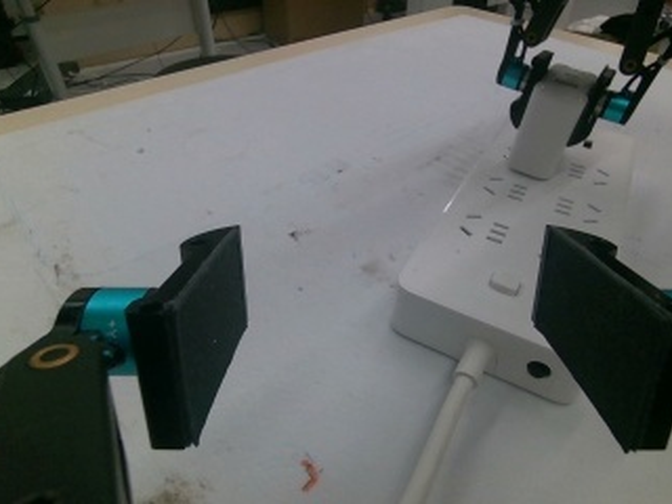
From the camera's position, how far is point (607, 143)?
11.70 inches

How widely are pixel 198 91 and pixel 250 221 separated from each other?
0.699ft

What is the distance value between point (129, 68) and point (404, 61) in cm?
222.6

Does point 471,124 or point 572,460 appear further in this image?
point 471,124

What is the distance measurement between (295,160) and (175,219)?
98 millimetres

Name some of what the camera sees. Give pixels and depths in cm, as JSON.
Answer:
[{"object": "charger", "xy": [547, 120], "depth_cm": 24.4}, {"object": "strip", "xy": [513, 242], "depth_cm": 21.9}]

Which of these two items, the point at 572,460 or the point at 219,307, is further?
the point at 572,460

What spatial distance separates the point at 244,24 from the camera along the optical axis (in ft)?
8.674

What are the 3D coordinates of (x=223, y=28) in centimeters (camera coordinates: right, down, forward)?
(-62.9, -125.8, 257.4)

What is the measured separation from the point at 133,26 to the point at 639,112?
179.0 cm

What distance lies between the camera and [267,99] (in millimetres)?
413

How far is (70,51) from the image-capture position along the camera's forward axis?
1.615 metres

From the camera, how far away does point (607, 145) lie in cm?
29.4

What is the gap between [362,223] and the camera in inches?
10.92

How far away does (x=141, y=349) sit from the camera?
2.89 inches

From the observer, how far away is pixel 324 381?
0.643 ft

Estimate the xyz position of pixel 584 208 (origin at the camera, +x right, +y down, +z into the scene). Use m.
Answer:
(0.135, -0.023, 0.241)

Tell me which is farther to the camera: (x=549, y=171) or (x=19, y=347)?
(x=549, y=171)
